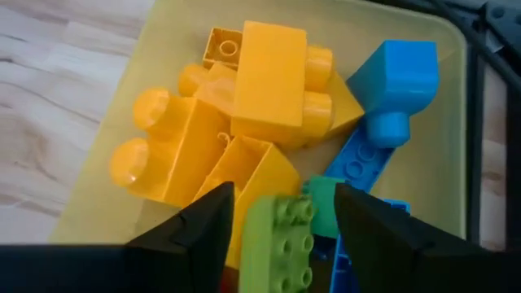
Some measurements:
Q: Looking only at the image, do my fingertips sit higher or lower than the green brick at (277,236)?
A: Higher.
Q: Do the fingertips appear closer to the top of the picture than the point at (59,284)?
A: Yes.
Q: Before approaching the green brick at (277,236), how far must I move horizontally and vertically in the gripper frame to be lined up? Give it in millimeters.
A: Left 3 mm, then down 26 mm.
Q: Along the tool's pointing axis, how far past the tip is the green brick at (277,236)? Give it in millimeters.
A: 6 mm.
